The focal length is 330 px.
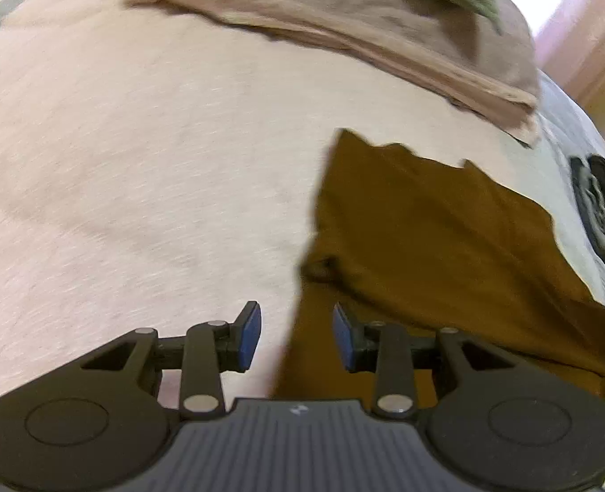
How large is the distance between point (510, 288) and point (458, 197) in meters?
0.12

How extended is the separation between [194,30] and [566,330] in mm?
643

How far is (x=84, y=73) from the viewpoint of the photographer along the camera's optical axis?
10.72 inches

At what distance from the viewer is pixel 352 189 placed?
0.941 feet

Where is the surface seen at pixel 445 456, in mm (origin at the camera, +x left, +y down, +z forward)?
(-25, 37, 45)

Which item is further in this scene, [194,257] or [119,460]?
[194,257]

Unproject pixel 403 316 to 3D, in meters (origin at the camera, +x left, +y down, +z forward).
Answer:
(-0.082, 0.058, 0.252)

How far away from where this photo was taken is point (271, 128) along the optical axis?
1.031ft

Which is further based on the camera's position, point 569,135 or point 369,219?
point 569,135

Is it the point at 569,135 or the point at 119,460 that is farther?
the point at 569,135

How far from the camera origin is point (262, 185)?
279 millimetres

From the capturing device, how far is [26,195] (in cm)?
19.8

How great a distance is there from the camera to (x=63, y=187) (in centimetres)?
21.5

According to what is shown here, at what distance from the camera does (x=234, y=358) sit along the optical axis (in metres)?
0.09

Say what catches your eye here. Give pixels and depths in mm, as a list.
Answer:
- garment (431,258): 288 mm
- pale bed (129,169): 244 mm
- beige folded blanket (352,22): 381 mm

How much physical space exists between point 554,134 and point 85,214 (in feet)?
3.08

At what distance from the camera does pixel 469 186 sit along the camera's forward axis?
355 mm

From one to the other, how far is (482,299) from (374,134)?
220 millimetres
